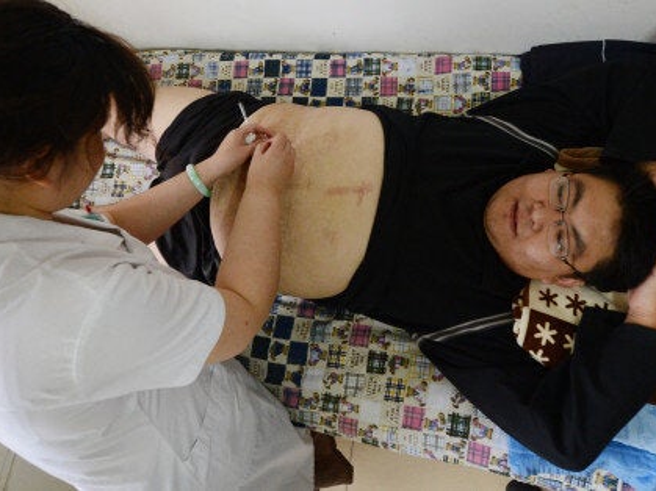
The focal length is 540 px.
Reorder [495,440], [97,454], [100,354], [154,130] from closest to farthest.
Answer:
[100,354] → [97,454] → [495,440] → [154,130]

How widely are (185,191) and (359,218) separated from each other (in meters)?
0.39

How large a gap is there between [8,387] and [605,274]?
1040 millimetres

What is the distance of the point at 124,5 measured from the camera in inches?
67.7

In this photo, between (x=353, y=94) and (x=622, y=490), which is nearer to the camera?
(x=622, y=490)

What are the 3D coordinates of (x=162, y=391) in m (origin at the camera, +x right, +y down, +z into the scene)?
(-0.30, 0.27, 0.99)

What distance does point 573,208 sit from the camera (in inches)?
42.7

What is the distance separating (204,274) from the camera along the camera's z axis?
4.60 ft

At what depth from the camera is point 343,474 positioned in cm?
155

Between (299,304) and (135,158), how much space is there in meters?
0.70

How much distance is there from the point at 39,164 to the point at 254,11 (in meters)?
1.12

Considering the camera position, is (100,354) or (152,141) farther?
(152,141)

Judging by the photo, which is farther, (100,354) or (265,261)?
(265,261)

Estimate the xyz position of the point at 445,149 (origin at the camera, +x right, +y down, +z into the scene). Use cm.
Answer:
(28, -23, 130)

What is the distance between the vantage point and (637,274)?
1042 millimetres

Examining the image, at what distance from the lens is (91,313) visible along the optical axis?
0.67m

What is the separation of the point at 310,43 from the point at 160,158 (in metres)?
0.59

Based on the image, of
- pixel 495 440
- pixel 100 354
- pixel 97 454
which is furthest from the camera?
pixel 495 440

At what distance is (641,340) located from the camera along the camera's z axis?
1.03 metres

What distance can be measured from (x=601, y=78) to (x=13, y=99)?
1.22 meters

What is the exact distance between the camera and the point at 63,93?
64cm

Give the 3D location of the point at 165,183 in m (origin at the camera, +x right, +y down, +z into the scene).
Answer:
(-0.36, -0.14, 1.20)

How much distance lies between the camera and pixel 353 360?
143 centimetres
